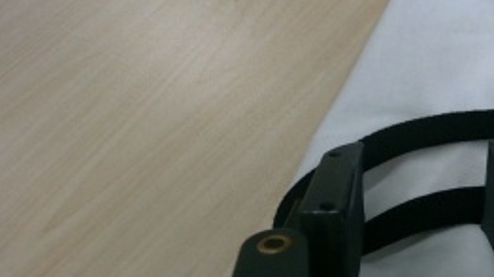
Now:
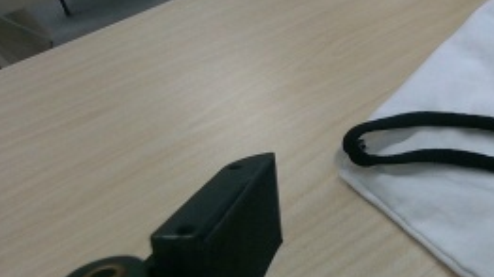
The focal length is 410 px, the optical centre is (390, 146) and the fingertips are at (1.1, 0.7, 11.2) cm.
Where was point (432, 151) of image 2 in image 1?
[434, 201]
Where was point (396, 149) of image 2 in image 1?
[375, 207]
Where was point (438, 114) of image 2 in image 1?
[430, 121]
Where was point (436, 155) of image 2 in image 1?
[442, 210]
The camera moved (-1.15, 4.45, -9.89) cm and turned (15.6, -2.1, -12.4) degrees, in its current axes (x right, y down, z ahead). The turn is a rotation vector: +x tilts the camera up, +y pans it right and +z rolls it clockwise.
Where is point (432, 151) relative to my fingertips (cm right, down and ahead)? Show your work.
In image 1: (434, 201)
Lens distortion: small
Corrected for the turn = (434, 201) rotated by (-15.6, 2.1, 12.4) degrees = (427, 333)
Parallax in y = 333 − 151 = 182 px
Pixels from centre = 333 − 146 = 187 px
Depth = (focal length × move down − pixels from centre × move ahead) ÷ parallax = (410 × 4.45 − 187 × (-9.89)) ÷ 182 = (1824.5 − (-1849.43)) ÷ 182 = 3673.93 ÷ 182 = 20.2 cm
Right of the camera = (x − centre x) × depth ÷ focal length = (432 − 390) × 20.2 ÷ 410 = 2.1 cm
Down from the camera = (y − centre y) × depth ÷ focal length = (151 − 146) × 20.2 ÷ 410 = 0.2 cm
From the fingertips = (right, down, depth) − fingertips = (2.1, 0.2, 20.2) − (1.1, 0.7, 11.2) = (1.0, -0.5, 9.0) cm
Is that point where the fingertips would close? no
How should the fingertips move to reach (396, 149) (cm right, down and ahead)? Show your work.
In image 1: (375, 207)
Lens distortion: small
Corrected for the turn = (375, 207) rotated by (-15.6, 2.1, 12.4) degrees = (363, 324)
Parallax in y = 324 − 149 = 175 px
Pixels from centre = 324 − 146 = 178 px
Depth = (focal length × move down − pixels from centre × move ahead) ÷ parallax = (410 × 4.45 − 178 × (-9.89)) ÷ 175 = (1824.5 − (-1760.42)) ÷ 175 = 3584.92 ÷ 175 = 20.5 cm
Right of the camera = (x − centre x) × depth ÷ focal length = (396 − 390) × 20.5 ÷ 410 = 0.3 cm
Down from the camera = (y − centre y) × depth ÷ focal length = (149 − 146) × 20.5 ÷ 410 = 0.1 cm
From the fingertips = (right, down, depth) − fingertips = (0.3, 0.1, 20.5) − (1.1, 0.7, 11.2) = (-0.8, -0.6, 9.3) cm
Is that point where the fingertips would close? no
